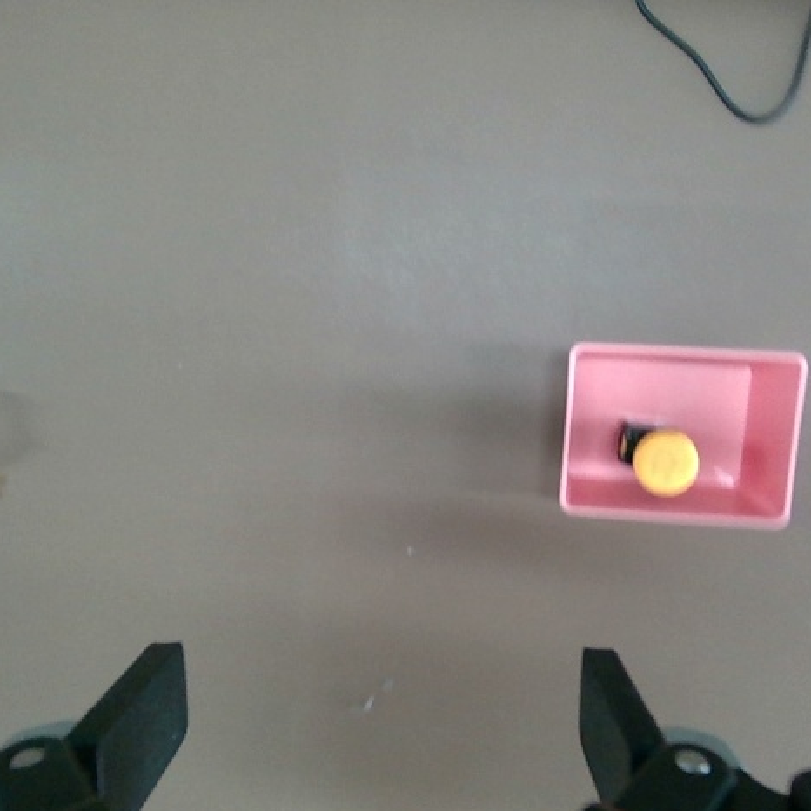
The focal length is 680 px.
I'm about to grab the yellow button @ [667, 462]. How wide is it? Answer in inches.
1.6
